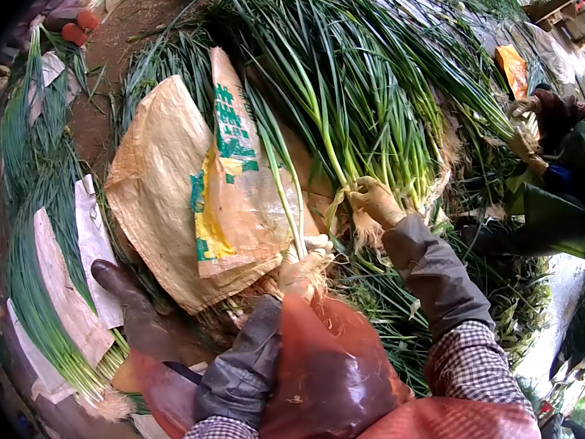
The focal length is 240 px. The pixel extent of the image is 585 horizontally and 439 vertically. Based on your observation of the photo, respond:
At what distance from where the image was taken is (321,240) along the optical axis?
1.342ft

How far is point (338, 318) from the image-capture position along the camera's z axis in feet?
1.21

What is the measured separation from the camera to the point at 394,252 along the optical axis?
385mm

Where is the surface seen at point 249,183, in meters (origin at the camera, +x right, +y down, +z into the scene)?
(-0.087, -0.071, 0.461)

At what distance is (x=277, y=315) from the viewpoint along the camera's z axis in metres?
0.33

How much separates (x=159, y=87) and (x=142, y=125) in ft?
0.37

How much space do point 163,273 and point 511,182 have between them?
1.18 meters

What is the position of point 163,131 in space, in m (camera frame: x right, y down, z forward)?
(-0.299, -0.198, 0.450)

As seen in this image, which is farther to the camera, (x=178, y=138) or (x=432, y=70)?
(x=432, y=70)

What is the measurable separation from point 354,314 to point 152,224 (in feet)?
1.58

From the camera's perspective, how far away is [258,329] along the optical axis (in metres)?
0.34

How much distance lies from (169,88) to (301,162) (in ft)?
1.26

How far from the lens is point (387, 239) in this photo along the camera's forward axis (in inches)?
15.67

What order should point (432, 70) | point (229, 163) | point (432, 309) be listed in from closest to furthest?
point (432, 309)
point (229, 163)
point (432, 70)

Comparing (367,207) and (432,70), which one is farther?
(432,70)

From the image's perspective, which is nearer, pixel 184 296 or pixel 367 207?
pixel 367 207

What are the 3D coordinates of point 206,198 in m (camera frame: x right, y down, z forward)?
(-0.167, -0.041, 0.434)

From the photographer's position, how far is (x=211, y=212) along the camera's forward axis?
42.5 centimetres

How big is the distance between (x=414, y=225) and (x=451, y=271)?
105mm

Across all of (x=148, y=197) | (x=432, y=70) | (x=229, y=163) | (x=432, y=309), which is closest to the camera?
(x=432, y=309)

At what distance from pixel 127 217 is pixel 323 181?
19.36 inches

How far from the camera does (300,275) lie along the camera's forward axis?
0.36 metres

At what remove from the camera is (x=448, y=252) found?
336 millimetres
